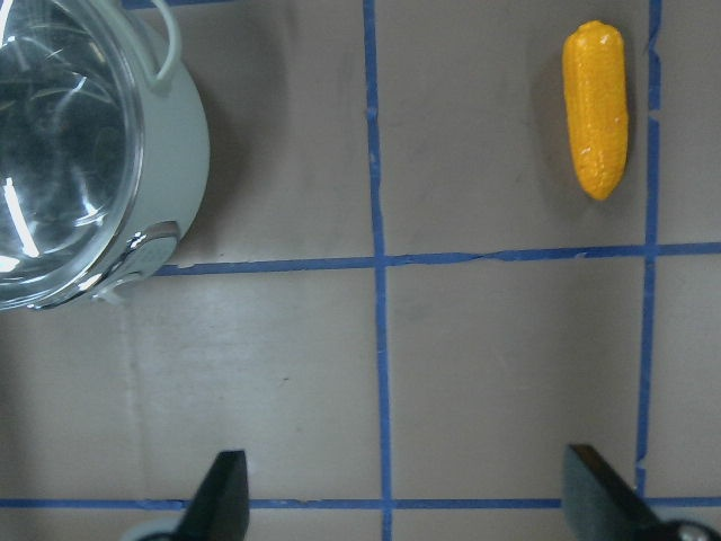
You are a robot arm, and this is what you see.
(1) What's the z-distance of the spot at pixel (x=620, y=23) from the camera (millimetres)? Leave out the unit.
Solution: 426
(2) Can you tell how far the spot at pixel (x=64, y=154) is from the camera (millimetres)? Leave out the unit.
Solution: 440
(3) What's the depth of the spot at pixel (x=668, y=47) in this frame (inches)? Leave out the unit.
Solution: 16.8
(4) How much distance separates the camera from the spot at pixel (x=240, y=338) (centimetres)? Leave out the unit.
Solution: 49.1
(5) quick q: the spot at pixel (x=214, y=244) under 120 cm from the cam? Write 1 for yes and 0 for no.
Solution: 1
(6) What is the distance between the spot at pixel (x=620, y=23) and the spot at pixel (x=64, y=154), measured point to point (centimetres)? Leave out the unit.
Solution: 47.7
